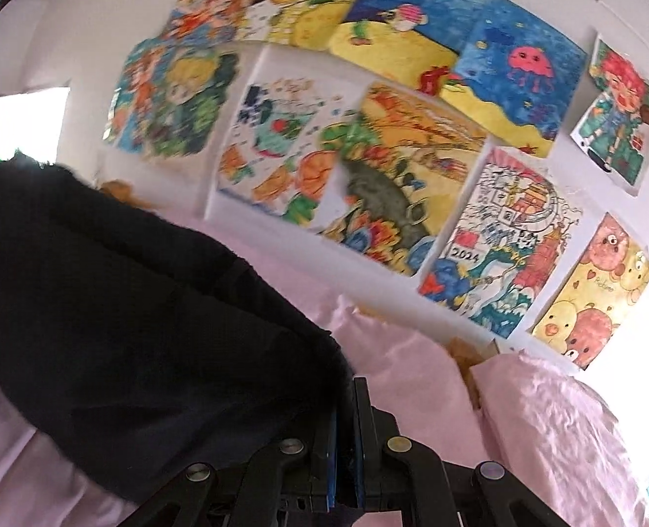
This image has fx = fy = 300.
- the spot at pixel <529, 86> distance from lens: 435 millimeters
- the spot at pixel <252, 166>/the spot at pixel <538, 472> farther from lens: The spot at pixel <252, 166>
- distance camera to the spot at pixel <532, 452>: 288 millimeters
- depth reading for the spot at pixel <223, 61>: 594 millimeters
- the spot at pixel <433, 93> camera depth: 503 millimeters
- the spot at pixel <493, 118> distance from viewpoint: 484 millimeters
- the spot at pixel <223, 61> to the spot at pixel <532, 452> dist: 990 millimeters
